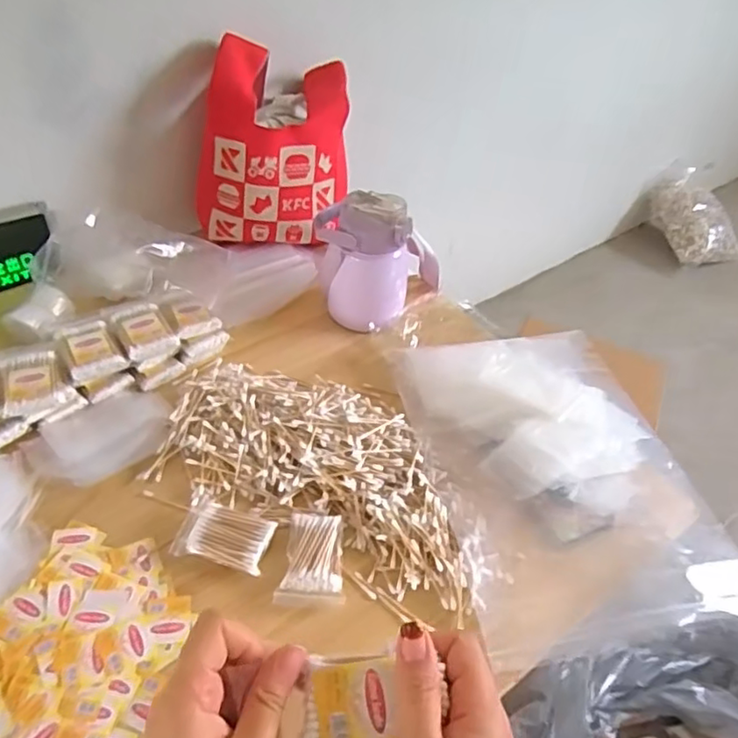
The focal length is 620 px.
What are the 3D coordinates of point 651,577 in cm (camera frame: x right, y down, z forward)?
(26.6, 19.6, 58.5)

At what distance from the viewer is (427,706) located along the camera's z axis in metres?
0.30

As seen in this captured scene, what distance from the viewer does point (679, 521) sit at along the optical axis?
25.99 inches

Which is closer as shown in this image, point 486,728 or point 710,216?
point 486,728

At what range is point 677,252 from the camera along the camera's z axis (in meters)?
1.90

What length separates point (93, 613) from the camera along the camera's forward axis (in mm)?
548

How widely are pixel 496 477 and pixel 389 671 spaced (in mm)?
359

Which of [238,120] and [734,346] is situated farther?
[734,346]

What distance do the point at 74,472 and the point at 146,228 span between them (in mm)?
353

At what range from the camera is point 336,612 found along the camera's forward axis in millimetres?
570

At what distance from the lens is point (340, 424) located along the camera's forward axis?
0.68 m

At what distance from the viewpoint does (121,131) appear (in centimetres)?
82.8

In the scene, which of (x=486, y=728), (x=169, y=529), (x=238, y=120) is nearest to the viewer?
(x=486, y=728)

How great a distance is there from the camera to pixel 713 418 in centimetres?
143.4

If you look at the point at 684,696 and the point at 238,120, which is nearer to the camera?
the point at 238,120

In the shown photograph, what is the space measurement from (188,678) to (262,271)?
0.64m

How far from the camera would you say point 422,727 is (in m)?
0.29

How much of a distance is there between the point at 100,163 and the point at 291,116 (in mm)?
266

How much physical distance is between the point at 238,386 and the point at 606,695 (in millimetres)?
725

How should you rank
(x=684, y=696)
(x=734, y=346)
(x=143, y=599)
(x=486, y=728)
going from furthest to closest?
(x=734, y=346)
(x=684, y=696)
(x=143, y=599)
(x=486, y=728)

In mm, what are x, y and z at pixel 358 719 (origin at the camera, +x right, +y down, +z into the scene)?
(-5, 176, 311)

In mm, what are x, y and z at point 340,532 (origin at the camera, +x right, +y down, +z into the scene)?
(-28, 162, 616)

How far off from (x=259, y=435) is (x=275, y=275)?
28.9 centimetres
